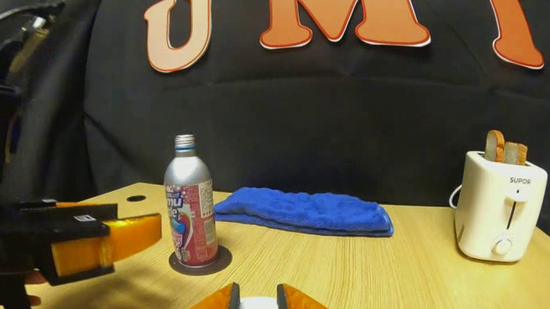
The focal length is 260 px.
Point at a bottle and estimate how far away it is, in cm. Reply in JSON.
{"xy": [186, 176], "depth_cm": 29.5}
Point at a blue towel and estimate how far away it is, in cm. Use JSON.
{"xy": [329, 214], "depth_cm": 47.1}
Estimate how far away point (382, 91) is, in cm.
45.4
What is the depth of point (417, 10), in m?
0.335
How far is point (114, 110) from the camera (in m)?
0.793
